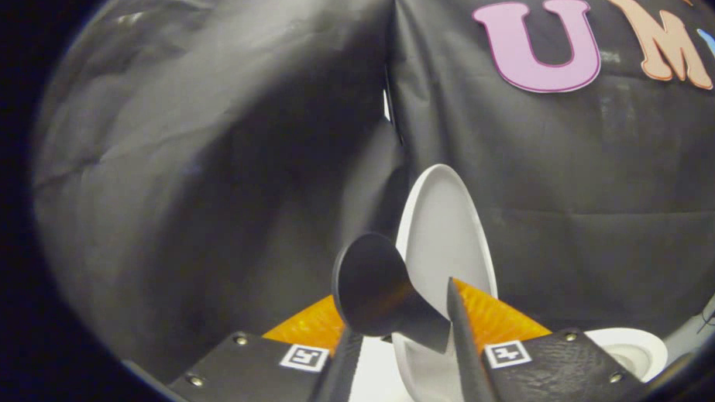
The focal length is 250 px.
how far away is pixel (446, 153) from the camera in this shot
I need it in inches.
It's roughly 21.5 inches from the lens.

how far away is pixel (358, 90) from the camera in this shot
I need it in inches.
It's roughly 17.9 inches from the lens.

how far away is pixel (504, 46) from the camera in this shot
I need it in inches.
It's roughly 17.9 inches from the lens.

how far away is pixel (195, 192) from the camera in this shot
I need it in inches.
It's roughly 10.5 inches from the lens.

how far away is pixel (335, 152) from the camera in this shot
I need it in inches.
It's roughly 16.9 inches from the lens.

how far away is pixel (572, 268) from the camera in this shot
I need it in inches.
It's roughly 17.9 inches from the lens.

